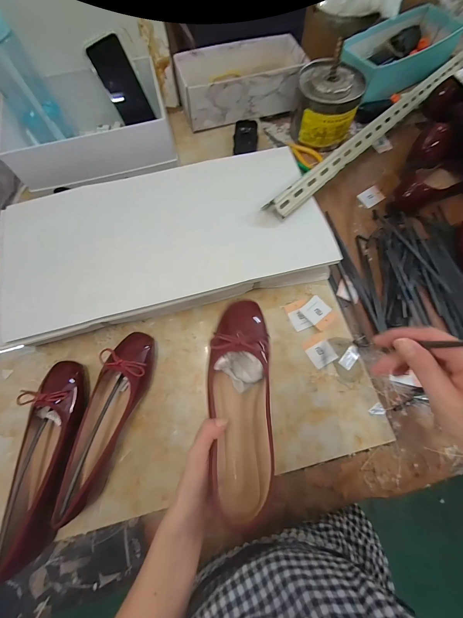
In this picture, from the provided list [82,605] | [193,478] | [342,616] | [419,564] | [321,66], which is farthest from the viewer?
[419,564]

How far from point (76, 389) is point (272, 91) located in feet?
2.289

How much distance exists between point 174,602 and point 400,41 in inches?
43.54

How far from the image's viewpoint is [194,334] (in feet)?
1.507

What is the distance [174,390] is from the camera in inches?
17.01

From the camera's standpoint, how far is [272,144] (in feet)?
2.001

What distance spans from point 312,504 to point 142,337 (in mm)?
357

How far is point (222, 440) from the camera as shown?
32.3 cm

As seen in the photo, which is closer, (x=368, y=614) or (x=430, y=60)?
(x=368, y=614)

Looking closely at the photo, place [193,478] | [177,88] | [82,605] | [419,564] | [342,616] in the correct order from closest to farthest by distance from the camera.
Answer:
[342,616]
[193,478]
[82,605]
[177,88]
[419,564]

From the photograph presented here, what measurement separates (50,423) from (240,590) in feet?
1.102

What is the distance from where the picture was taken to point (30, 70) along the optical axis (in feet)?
1.529

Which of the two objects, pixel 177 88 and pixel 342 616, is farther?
pixel 177 88

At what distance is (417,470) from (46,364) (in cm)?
60.5

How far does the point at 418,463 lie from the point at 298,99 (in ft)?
2.309

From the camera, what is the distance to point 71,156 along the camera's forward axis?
487mm

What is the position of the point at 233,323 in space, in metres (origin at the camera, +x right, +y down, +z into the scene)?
(0.002, 0.019, 0.351)

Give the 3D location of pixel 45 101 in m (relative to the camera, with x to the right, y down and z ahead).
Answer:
(-0.358, -0.400, 0.513)

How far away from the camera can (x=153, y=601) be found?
0.268 metres

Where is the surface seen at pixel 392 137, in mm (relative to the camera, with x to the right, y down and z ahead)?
(383, -408, 635)

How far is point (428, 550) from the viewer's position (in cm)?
90.4

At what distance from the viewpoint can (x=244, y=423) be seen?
12.86 inches

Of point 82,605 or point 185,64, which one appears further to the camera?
point 185,64
